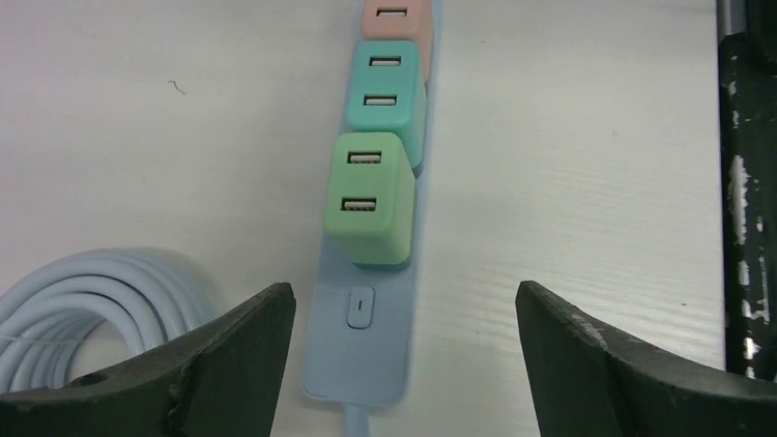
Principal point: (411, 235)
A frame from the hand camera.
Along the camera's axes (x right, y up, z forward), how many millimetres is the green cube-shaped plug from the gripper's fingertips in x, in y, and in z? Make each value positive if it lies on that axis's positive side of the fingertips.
(-11, 29, 3)
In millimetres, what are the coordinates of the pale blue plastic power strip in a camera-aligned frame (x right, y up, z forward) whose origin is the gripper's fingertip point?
(-17, -27, 31)
